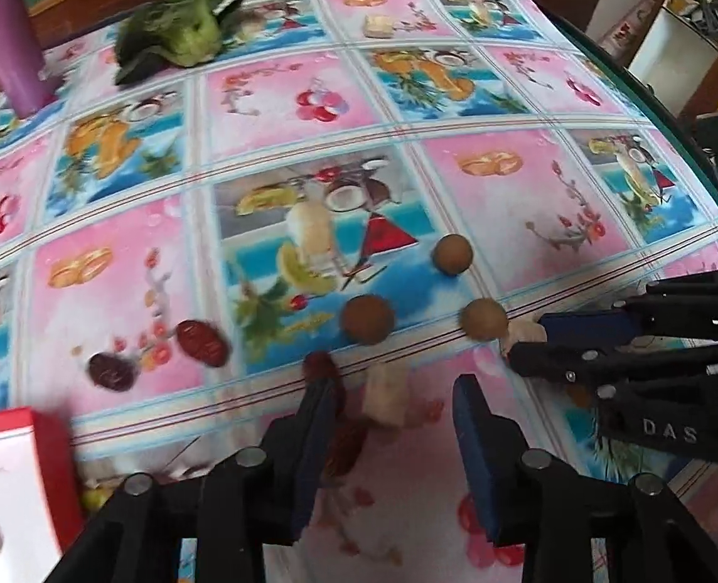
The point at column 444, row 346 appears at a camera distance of 19.1 cm.
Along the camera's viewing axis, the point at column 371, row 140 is 25.5 cm out.
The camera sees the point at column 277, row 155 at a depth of 24.4 cm.
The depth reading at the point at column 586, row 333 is 16.8 cm.
